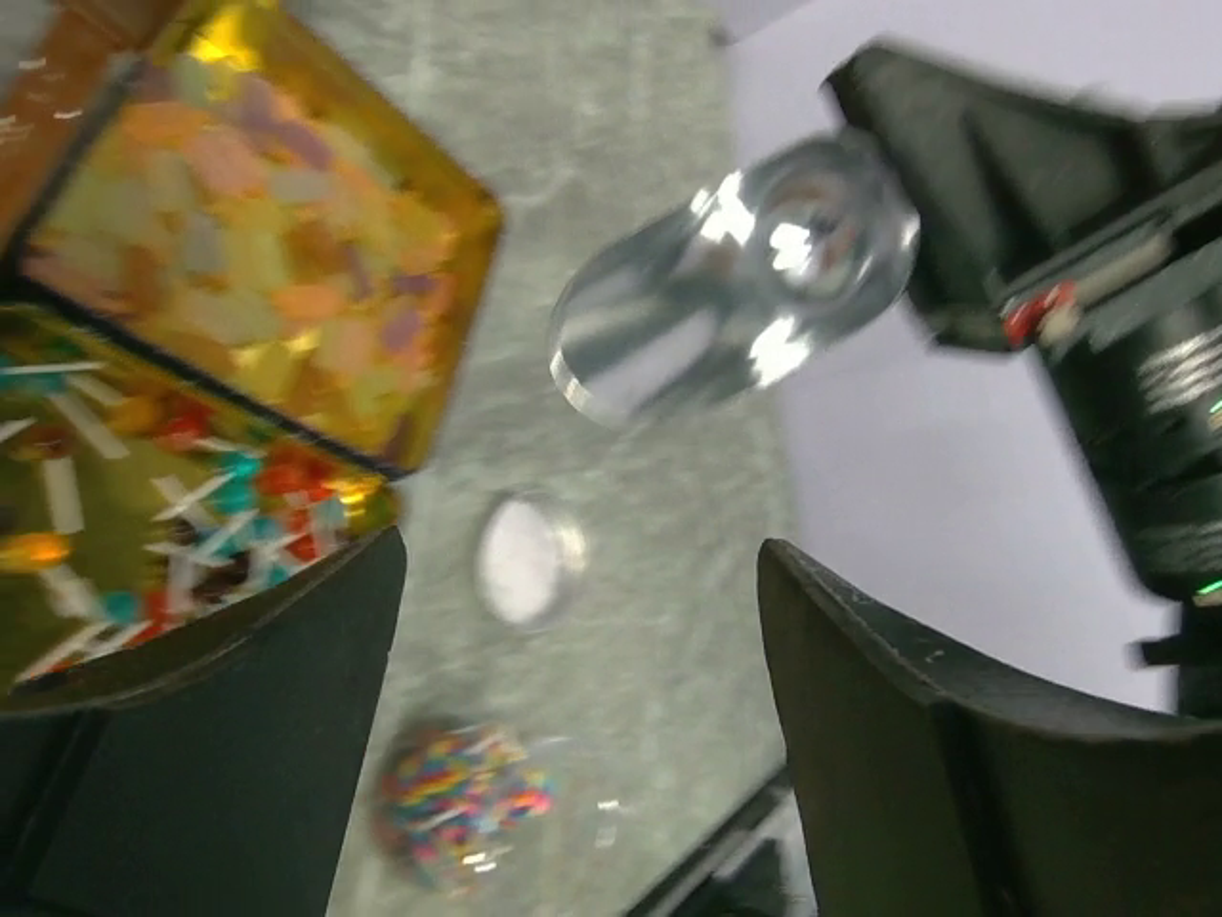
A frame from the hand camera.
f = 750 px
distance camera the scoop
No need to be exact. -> ~20 cm.
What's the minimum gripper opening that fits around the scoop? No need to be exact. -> ~5 cm.
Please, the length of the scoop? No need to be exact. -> ~11 cm.
